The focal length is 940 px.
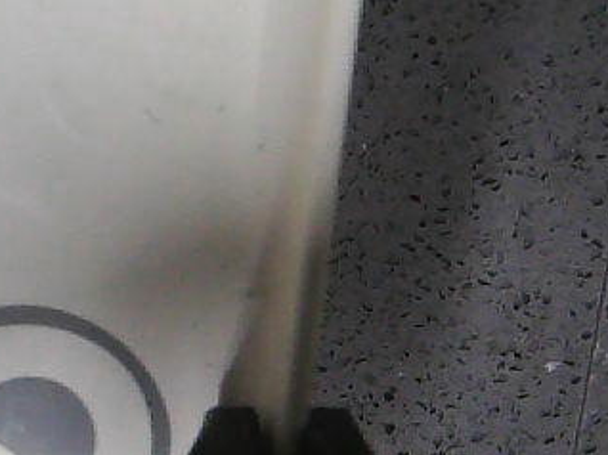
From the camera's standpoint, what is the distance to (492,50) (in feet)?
0.825

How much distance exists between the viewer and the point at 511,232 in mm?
249

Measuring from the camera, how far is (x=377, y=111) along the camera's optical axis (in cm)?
25.2

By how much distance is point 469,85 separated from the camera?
0.251 meters

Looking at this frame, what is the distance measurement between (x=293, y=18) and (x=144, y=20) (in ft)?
0.070

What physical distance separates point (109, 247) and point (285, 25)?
0.041 meters

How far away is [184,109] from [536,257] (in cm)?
13.7

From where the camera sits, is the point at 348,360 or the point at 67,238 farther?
the point at 348,360

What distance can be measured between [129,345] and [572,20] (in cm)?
16.4

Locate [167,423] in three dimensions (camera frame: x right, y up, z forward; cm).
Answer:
(-2.0, -2.9, 13.7)

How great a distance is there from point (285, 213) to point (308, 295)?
0.014 meters

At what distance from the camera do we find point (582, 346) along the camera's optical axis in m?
0.247

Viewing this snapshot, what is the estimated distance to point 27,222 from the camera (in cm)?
13.8

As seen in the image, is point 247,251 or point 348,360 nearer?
point 247,251

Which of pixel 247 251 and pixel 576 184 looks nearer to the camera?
pixel 247 251

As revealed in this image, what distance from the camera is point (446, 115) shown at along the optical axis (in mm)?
251

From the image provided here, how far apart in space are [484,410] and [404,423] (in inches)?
0.83

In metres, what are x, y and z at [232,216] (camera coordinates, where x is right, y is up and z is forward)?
(-0.010, 0.001, 0.137)

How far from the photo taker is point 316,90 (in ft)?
0.440

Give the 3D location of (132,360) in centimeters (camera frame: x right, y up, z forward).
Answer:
(-2.5, -1.9, 13.7)

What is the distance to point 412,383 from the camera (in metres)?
0.249
